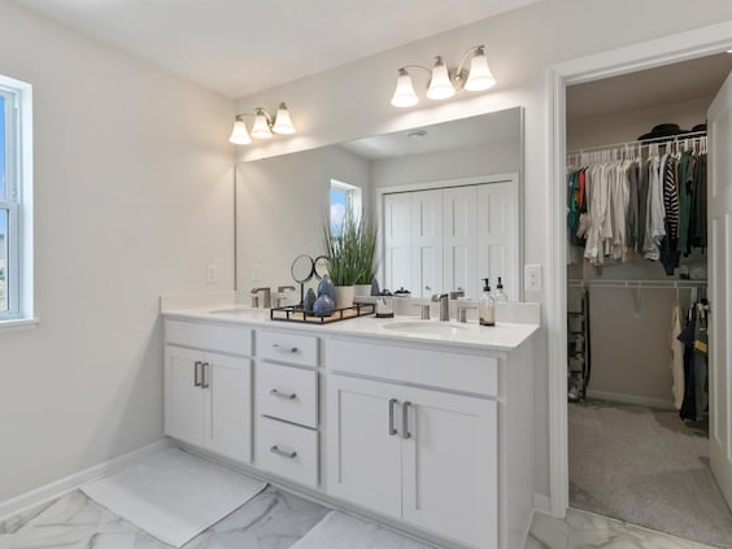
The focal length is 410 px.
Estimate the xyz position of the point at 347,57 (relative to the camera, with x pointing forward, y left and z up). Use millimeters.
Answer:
(2429, 111, 1287)

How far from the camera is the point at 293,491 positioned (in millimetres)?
2084

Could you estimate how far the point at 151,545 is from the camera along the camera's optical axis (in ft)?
5.59

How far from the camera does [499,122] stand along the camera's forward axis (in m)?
2.02

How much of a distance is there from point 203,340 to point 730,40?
2.80 m

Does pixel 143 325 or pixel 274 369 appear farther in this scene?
pixel 143 325

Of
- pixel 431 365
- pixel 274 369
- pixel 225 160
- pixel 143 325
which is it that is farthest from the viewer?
pixel 225 160

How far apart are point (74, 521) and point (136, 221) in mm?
1543

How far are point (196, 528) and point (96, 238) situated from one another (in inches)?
62.1

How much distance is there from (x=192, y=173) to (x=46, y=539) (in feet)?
6.76

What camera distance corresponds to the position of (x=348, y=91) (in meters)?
2.50

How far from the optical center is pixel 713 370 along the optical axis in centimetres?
201

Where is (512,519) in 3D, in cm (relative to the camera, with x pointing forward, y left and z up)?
(151, -54, -91)

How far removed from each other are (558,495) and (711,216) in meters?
1.59

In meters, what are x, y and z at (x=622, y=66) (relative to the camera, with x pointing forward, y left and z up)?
(1.72, -1.10, 0.89)

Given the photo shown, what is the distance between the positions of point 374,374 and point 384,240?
0.89 metres

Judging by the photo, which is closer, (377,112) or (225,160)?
(377,112)

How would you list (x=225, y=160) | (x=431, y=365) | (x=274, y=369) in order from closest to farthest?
1. (x=431, y=365)
2. (x=274, y=369)
3. (x=225, y=160)

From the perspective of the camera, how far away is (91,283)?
2.26 m

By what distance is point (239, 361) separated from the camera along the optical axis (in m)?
2.21

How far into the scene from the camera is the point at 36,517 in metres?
1.93

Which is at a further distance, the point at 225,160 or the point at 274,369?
the point at 225,160

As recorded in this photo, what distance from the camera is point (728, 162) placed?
178 centimetres
